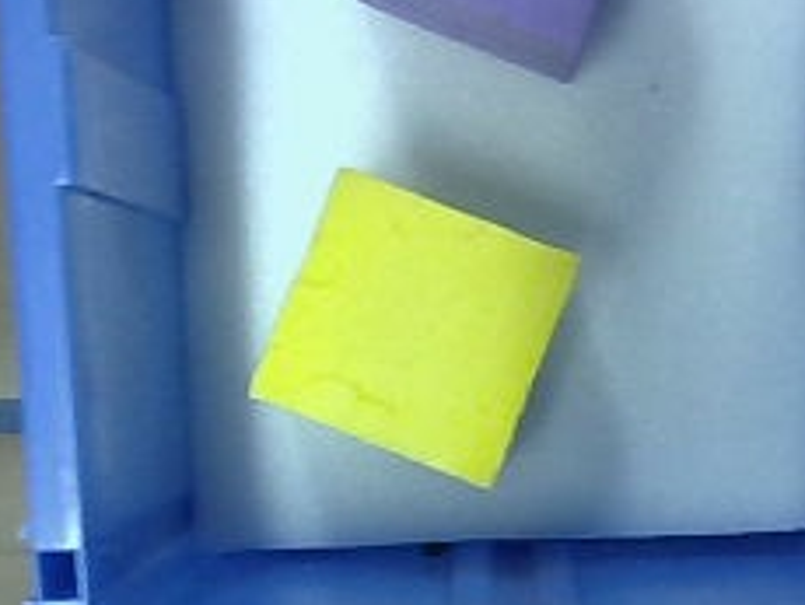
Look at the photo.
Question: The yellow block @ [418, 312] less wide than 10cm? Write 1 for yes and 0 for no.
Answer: 1

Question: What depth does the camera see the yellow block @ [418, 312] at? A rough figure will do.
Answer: In this image, the depth of the yellow block @ [418, 312] is roughly 15in.

